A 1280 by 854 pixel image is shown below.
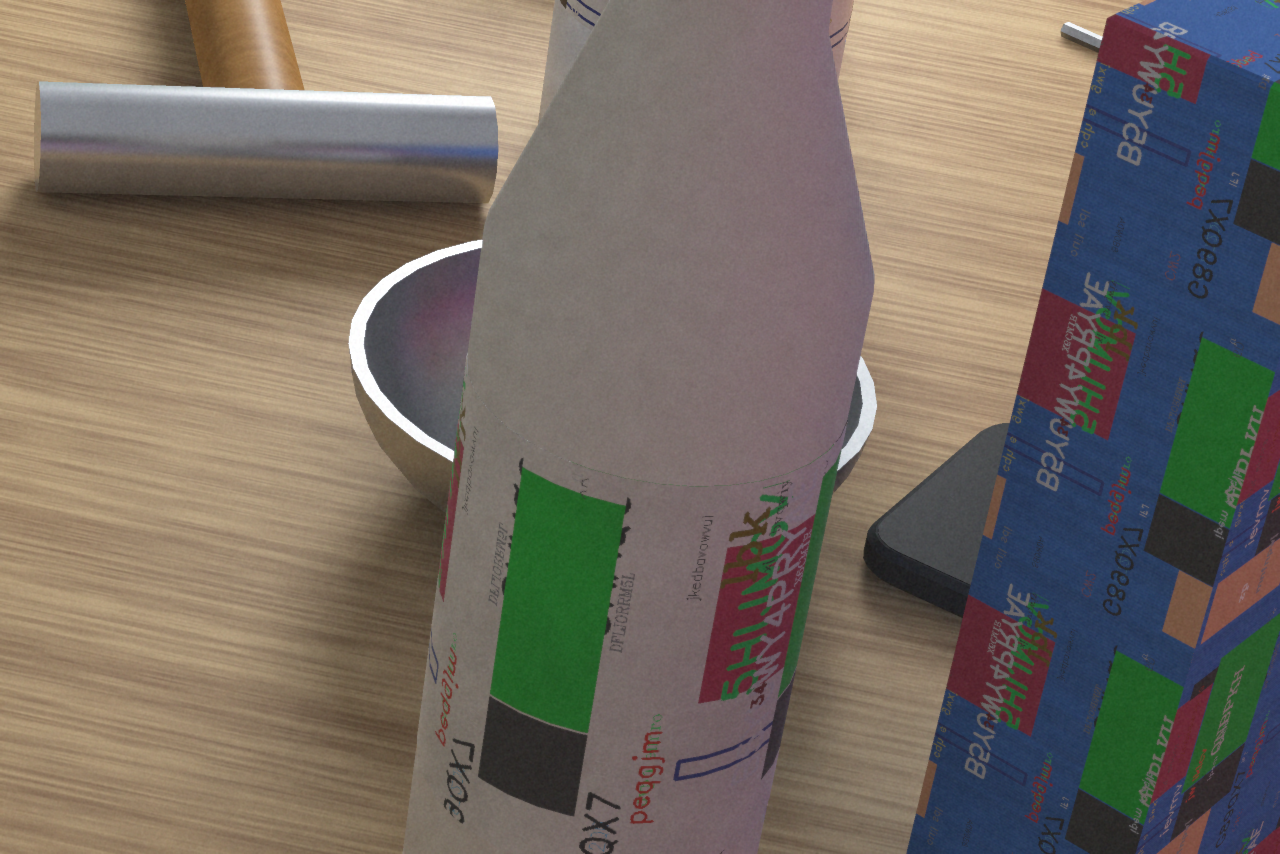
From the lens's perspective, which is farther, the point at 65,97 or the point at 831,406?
the point at 65,97

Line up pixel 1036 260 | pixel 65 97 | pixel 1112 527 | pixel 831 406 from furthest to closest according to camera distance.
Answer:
pixel 1036 260
pixel 65 97
pixel 1112 527
pixel 831 406

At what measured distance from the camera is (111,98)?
73.1 cm

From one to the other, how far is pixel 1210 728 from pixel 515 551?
0.130 m

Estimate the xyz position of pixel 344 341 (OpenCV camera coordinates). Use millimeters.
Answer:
(-67, -20, 702)

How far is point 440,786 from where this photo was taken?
1.643 ft

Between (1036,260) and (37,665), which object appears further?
(1036,260)

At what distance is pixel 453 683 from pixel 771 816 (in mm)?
106

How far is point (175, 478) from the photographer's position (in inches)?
25.36

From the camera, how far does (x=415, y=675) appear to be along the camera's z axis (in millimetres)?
598

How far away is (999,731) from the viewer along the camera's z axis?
1.728 ft

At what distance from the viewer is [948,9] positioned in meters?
0.915

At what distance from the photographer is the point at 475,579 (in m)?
0.478

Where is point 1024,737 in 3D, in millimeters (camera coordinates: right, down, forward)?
(66, 53, 524)

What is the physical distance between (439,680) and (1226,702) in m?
0.134

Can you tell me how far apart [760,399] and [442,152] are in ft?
1.025

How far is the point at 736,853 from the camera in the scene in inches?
19.91

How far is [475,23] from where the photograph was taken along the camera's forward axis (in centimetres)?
85.9

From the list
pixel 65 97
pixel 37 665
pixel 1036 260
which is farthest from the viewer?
pixel 1036 260

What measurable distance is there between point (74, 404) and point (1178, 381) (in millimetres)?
276

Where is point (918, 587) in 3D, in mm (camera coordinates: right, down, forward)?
(58, 34, 642)

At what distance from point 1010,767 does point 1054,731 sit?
13mm
